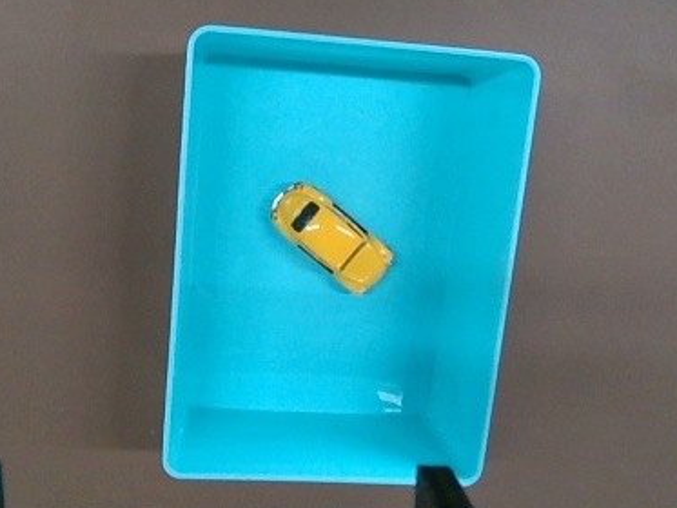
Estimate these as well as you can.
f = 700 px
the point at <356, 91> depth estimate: 57.1 centimeters
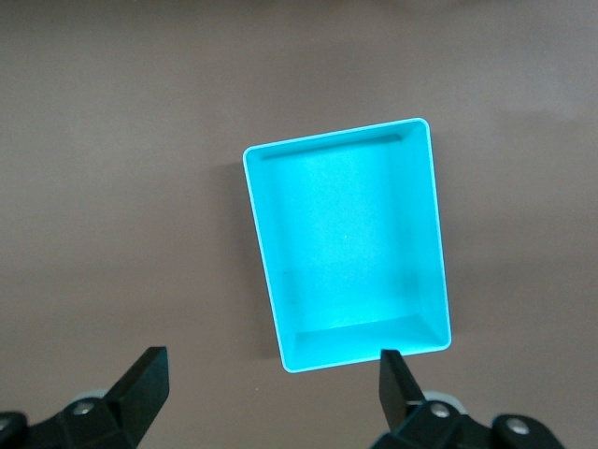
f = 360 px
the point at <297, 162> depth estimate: 56.4 centimeters
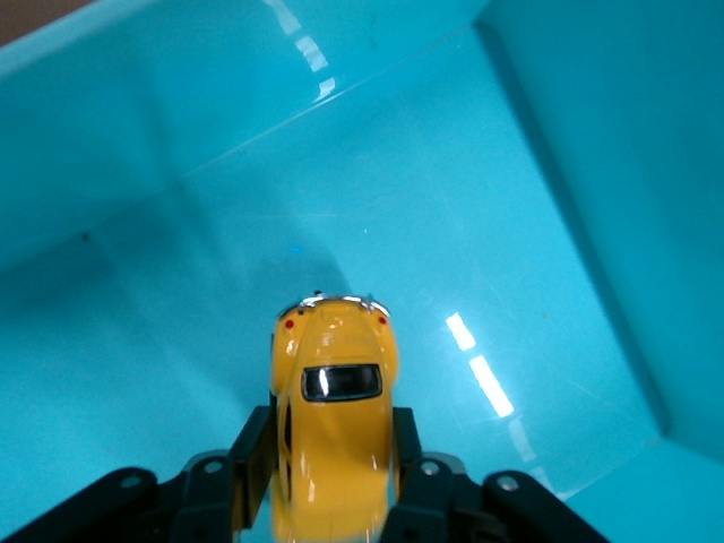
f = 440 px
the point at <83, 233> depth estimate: 17.3 centimeters
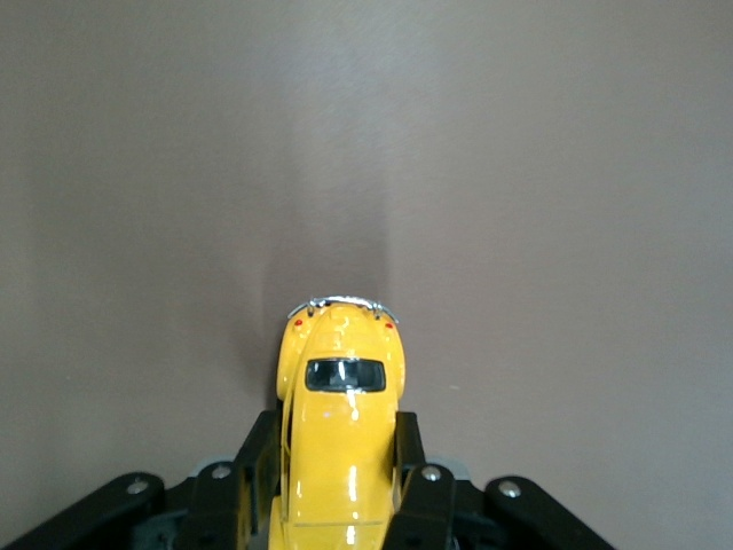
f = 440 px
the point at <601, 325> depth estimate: 21.0 centimeters
